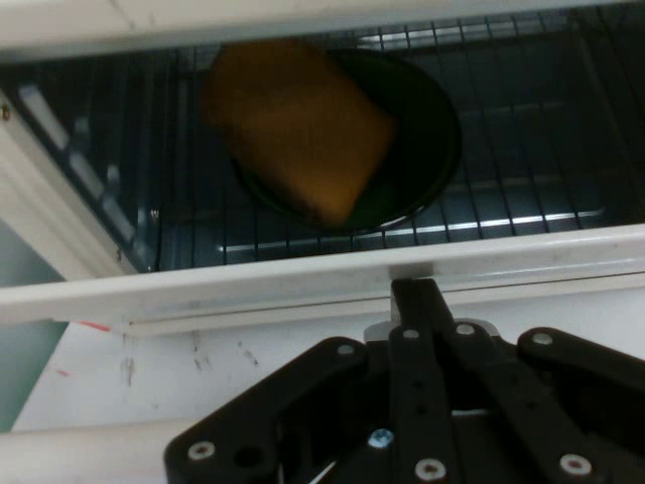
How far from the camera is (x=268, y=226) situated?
460 millimetres

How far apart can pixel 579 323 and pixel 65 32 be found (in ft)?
1.280

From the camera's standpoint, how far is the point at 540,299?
0.460 meters

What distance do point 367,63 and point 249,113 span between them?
8.7 centimetres

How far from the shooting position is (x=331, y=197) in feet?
1.277

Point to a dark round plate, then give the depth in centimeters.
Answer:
[423, 152], 39.7 centimeters

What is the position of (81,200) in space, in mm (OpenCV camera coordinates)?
(-123, -21, 313)

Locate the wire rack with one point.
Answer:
(524, 202)

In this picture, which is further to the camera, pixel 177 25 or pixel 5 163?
pixel 5 163

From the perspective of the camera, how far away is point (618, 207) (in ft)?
1.451

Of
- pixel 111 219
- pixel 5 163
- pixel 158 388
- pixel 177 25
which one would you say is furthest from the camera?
pixel 158 388

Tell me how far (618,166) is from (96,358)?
0.410 meters

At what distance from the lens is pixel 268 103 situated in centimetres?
37.7

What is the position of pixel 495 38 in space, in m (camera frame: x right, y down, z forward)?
(0.141, -0.167, 0.505)

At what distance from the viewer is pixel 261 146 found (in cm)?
37.7

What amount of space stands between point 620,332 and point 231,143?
0.306 m

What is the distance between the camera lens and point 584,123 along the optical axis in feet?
1.541

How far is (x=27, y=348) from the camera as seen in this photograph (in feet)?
1.547

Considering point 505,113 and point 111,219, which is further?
point 505,113
